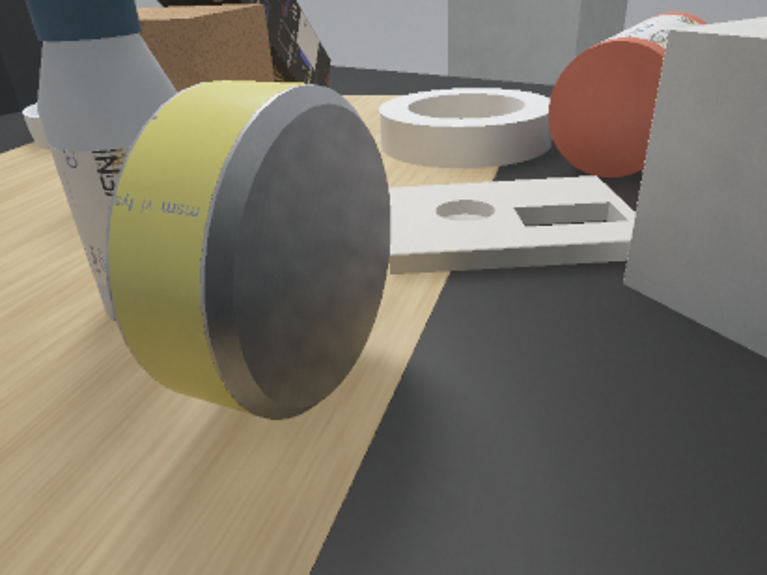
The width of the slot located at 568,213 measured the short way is 24 mm.
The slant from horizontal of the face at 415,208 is 0 degrees.
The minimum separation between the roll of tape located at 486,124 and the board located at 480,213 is 53 mm.
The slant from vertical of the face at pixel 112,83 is 23 degrees.
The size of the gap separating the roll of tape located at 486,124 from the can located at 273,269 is 176 mm.
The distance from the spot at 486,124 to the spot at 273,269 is 253 mm.
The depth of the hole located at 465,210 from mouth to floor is 7 mm.
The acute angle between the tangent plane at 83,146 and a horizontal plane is 89 degrees.
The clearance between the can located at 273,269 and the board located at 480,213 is 41 mm.
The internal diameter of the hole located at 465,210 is 27 mm.
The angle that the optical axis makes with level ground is 27 degrees.
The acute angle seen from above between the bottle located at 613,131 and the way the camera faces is 33 degrees.
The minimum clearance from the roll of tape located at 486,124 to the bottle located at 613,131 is 11 mm.
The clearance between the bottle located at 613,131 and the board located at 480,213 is 28 mm.
